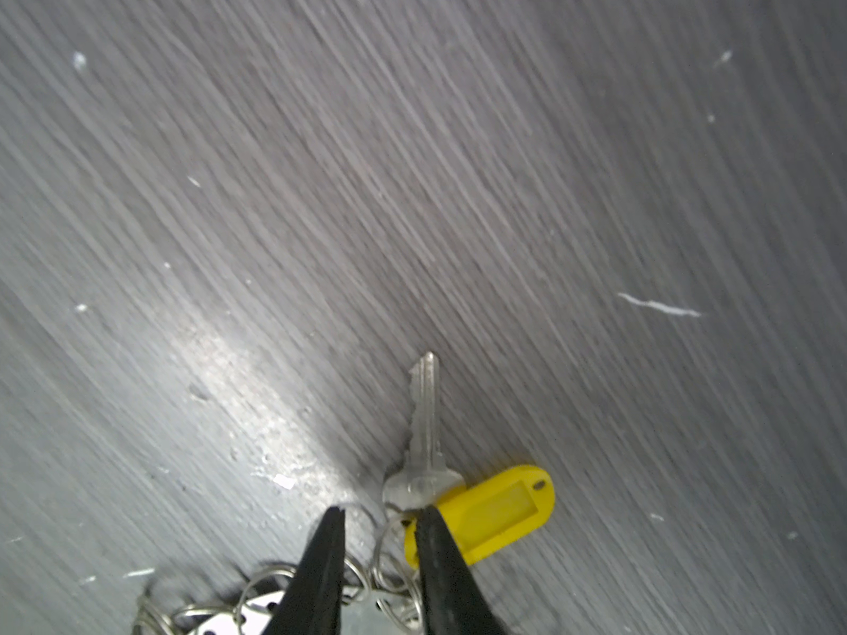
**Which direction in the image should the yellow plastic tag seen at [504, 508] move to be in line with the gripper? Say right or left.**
Left.

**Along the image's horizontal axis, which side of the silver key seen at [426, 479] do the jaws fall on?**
Left.

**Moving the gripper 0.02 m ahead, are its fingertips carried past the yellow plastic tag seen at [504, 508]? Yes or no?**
Yes.

